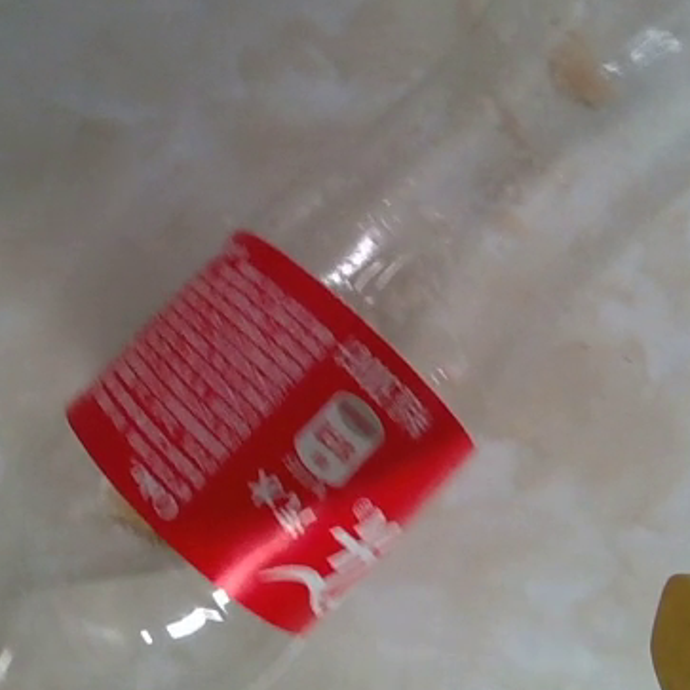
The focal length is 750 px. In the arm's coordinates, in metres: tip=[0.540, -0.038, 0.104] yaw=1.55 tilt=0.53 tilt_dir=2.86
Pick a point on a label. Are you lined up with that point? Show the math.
Label: pixel (272, 430)
Spot straight below the gripper: (292, 565)
Gap right in the picture ≈ -0.003 m
Gap up in the picture ≈ 0.021 m
Picture right, in the arm's axes = (cos(yaw), sin(yaw)) = (cos(1.55), sin(1.55)) = (0.021, 1.000)
Picture up, in the arm's axes = (-sin(yaw), cos(yaw)) = (-1.000, 0.021)
Move = gap right × picture right + gap up × picture up = -0.003 × (0.021, 1.000) + 0.021 × (-1.000, 0.021) = (-0.021, -0.003) m
New position = tip + move = (0.540, -0.038) + (-0.021, -0.003) = (0.519, -0.041) m
Length of the move = √((-0.021)² + (-0.003)²) = 0.021 m
Lined up (within 0.02 m)? 0.021 ≥ 0.02, so no
